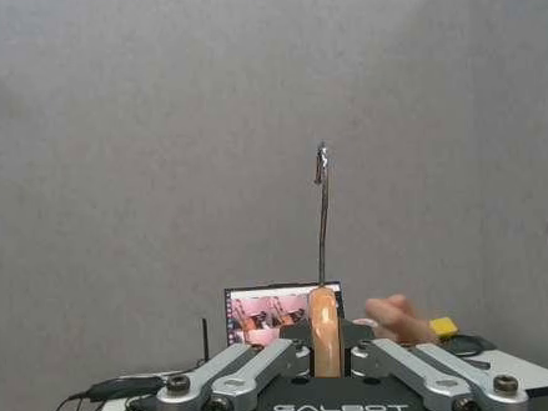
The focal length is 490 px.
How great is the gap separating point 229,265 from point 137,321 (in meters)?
0.327

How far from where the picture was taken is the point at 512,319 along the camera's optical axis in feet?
5.051

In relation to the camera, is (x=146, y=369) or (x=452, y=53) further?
(x=452, y=53)

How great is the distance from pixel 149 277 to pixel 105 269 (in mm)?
132

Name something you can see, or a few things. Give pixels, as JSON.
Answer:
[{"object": "light wooden hanger", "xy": [326, 344]}]

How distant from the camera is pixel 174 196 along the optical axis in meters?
1.561

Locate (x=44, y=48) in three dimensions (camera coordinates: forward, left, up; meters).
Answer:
(1.533, 0.697, 0.479)

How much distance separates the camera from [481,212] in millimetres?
1710

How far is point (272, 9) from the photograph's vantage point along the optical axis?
64.91 inches

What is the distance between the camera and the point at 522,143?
1.481 metres

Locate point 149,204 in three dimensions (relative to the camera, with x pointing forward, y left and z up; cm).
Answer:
(154.9, 38.7, 0.3)

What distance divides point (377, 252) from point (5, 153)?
1.205 meters

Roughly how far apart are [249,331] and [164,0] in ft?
3.517

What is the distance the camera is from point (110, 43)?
156.3cm

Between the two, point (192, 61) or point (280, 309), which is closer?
point (280, 309)

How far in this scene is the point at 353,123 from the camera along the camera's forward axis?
166.7 cm

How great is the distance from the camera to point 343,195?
1644 millimetres
